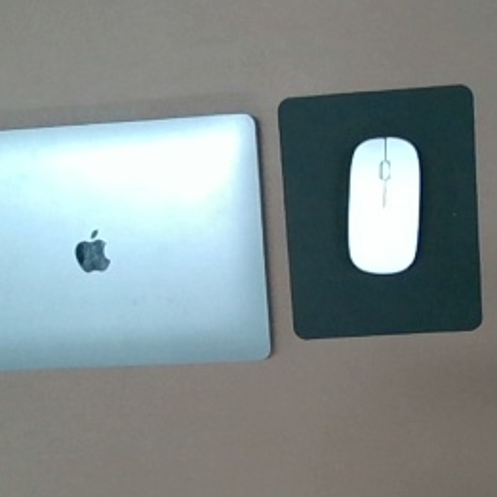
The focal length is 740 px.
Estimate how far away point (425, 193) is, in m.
0.630
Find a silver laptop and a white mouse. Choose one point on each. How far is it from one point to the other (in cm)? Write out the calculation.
Silver laptop: pixel (101, 244), depth ≈ 64.5 cm
White mouse: pixel (385, 172), depth ≈ 60.8 cm
Difference in the image plane ≈ 25.1 cm
Depth difference = 64.5 - 60.8 = 3.7 cm
Distance = sqrt(difference in the image plane^2 + depth difference^2) = sqrt(25.1^2 + 3.7^2) = 25.4 cm
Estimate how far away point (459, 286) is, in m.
0.640
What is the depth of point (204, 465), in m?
0.675
